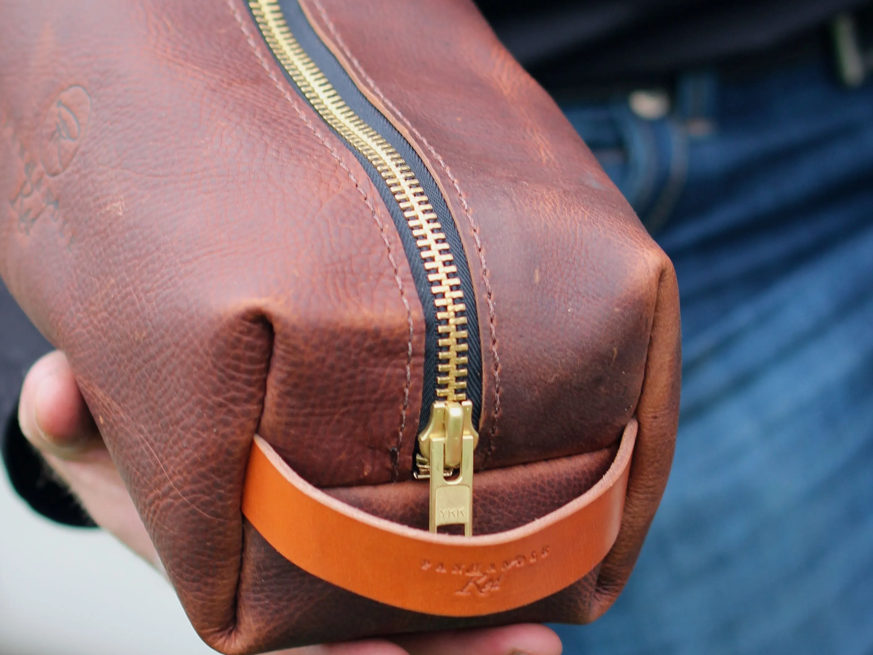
- Camera-to-spot at pixel <521, 268> range? Tell me briefly.
- I'd estimate 39.2 cm.
- I'm checking: the brass zipper near <390, 166> further than 70 cm from the camera? Yes or no?
- No
- Camera distance of the brown leather toiletry bag? Tell me briefly.
- That's 38.2 cm.
- Give me the difference in range between the spot at pixel <0, 231> and the spot at pixel <268, 434>, the first being farther. Tell me briefly.
- 6.2 cm behind.
- Need depth of the tan leather strap from the camera. Tell me briefly.
- I'd say 38.8 cm.
